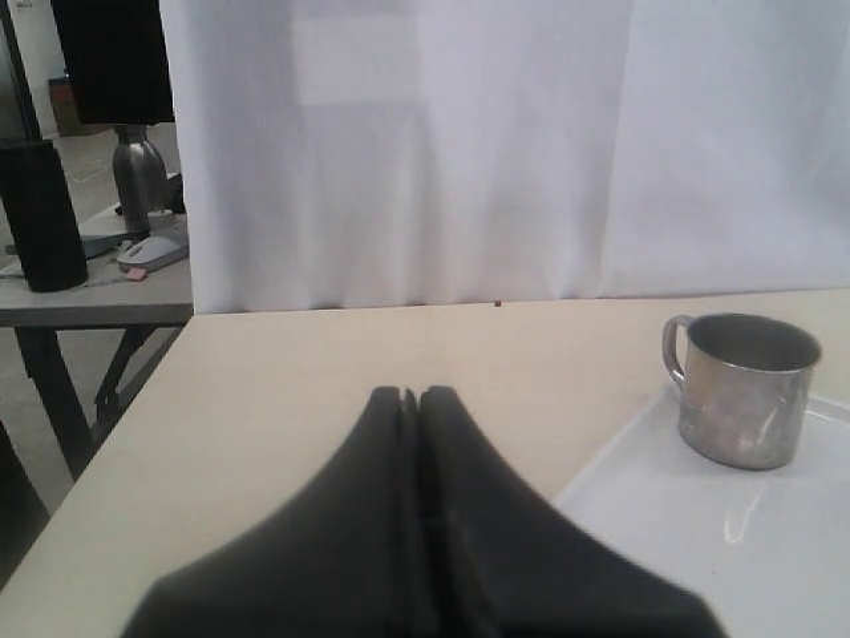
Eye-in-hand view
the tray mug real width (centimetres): 10
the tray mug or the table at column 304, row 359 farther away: table
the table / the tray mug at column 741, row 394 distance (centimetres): 36
